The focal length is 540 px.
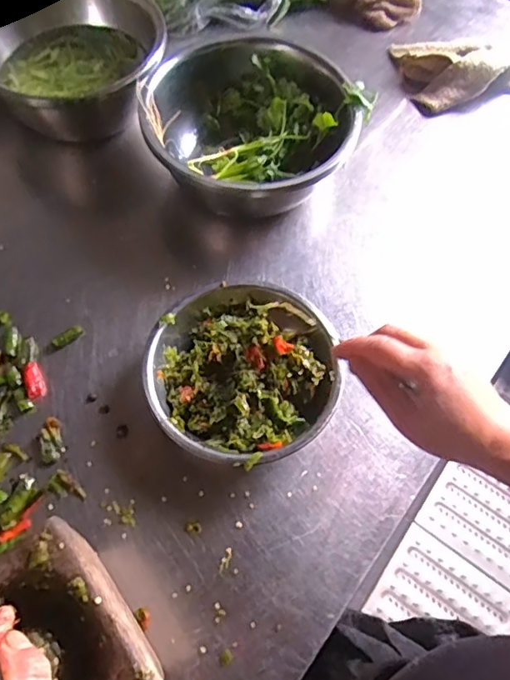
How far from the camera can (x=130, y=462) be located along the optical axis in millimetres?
515

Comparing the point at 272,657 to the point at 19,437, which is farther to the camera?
the point at 19,437

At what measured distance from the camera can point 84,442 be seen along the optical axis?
522 millimetres

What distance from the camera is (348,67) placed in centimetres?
78.2

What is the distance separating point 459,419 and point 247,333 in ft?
0.738

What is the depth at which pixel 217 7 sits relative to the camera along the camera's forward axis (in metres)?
0.788

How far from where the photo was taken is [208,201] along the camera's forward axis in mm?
645

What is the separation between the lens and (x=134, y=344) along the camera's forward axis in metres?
0.569

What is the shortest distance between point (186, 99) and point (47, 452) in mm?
445

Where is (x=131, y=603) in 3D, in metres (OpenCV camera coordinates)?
(-0.107, 0.227, 0.461)

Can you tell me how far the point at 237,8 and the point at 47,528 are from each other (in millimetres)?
759

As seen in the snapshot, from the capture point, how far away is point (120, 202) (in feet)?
2.394

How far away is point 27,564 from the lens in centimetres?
34.5

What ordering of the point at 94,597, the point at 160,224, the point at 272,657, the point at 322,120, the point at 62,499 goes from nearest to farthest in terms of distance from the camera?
the point at 94,597
the point at 272,657
the point at 62,499
the point at 322,120
the point at 160,224

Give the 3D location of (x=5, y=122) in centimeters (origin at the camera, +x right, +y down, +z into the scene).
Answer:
(-34.8, -30.4, 74.8)

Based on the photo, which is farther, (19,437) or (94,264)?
(94,264)

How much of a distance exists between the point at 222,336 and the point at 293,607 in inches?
9.95

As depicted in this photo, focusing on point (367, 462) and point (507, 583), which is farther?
point (507, 583)

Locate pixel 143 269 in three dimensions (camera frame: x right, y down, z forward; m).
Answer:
(-0.128, -0.081, 0.615)

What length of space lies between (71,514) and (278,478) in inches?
7.63

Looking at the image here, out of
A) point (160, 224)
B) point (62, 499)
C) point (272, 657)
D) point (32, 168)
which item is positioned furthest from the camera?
point (32, 168)

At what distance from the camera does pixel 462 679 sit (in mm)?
202

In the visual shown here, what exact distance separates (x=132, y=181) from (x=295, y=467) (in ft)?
1.448
